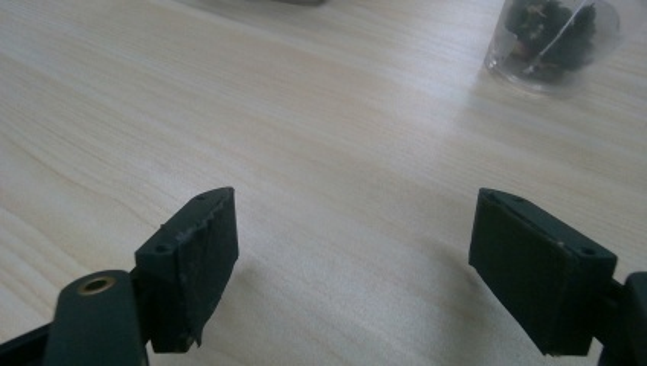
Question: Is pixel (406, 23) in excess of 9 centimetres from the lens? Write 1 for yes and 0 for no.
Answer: 1

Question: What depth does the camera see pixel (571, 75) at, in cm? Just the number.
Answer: 15.3

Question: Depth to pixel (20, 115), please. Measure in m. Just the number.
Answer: 0.149

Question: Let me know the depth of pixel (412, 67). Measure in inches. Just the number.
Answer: 6.7

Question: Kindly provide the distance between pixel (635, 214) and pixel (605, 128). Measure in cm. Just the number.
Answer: 4.5

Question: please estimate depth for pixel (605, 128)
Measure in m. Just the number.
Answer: 0.148

